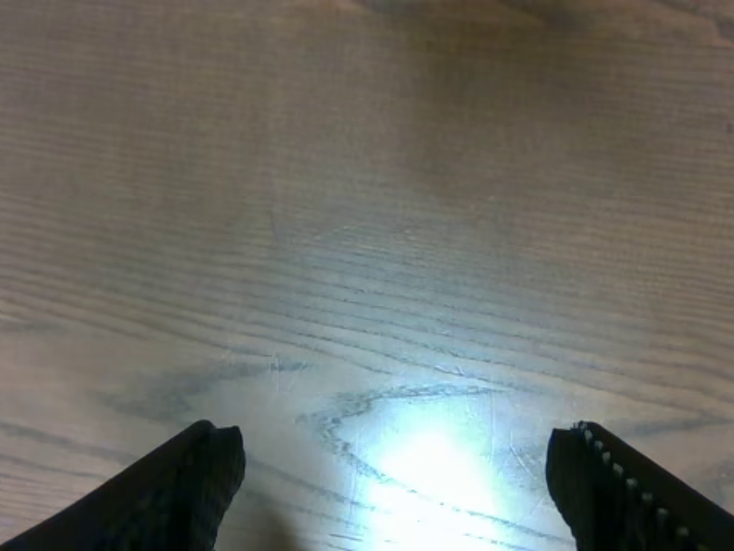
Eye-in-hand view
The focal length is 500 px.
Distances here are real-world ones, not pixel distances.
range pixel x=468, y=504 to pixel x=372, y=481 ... 54 mm
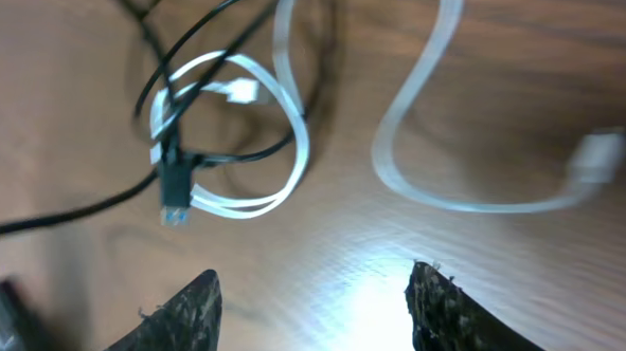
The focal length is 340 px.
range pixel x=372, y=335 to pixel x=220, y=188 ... 143 mm
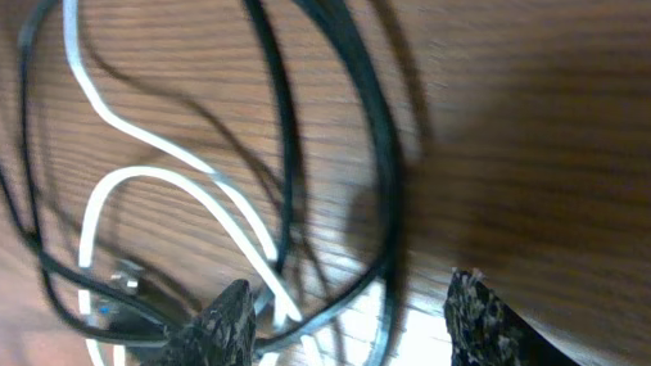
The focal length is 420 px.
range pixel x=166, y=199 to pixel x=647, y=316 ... 146 mm
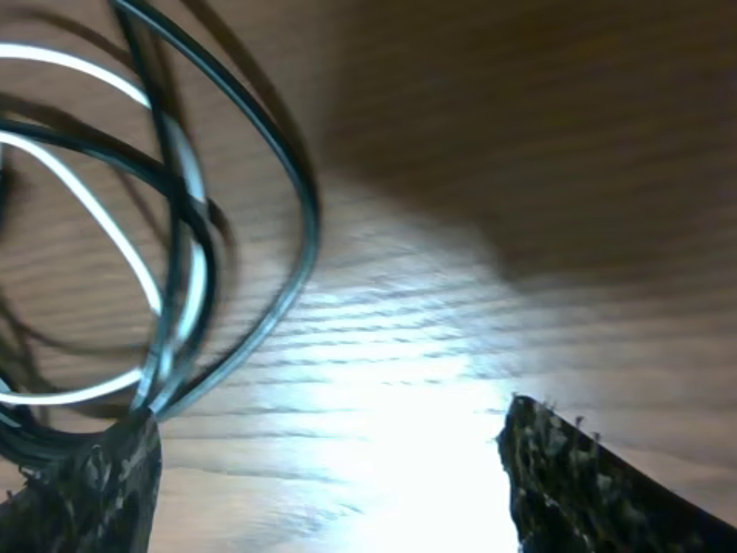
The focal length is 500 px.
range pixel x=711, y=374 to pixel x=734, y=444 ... 20 mm
